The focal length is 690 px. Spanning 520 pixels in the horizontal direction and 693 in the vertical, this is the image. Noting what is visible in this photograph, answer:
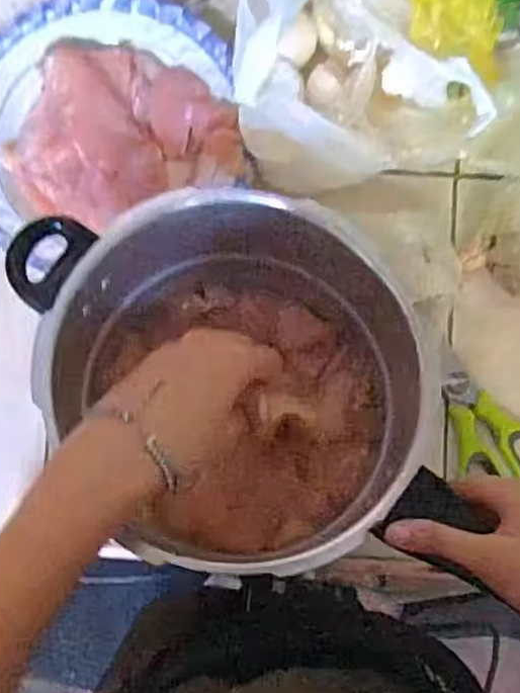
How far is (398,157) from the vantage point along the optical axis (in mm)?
502

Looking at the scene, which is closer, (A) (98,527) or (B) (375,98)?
(A) (98,527)

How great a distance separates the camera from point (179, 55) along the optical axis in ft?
1.904

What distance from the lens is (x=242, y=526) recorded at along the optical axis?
45.2 centimetres

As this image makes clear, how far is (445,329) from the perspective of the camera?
53.1cm

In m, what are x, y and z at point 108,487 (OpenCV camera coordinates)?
(-0.068, 0.064, 0.298)

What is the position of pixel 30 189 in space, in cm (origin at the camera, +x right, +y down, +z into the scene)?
(-17.1, -10.8, 54.3)

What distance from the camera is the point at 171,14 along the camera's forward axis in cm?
57.2

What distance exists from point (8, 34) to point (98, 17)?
6.7 cm

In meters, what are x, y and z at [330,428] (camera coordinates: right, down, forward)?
(0.048, 0.061, 0.483)

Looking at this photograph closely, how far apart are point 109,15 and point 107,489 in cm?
40.9

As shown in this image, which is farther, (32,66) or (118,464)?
(32,66)

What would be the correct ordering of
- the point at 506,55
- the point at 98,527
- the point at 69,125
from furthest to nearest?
the point at 506,55
the point at 69,125
the point at 98,527

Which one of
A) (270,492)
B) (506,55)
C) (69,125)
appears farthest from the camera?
(506,55)

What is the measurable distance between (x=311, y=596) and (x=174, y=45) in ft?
1.389

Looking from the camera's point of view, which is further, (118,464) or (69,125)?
(69,125)

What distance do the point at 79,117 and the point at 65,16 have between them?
0.288 feet

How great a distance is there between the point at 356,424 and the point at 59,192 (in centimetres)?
27.7

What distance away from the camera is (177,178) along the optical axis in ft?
1.836

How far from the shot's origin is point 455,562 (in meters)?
0.359

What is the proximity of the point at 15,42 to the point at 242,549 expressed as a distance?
1.343 feet

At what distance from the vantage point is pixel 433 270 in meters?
0.527

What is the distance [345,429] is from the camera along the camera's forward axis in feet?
1.580
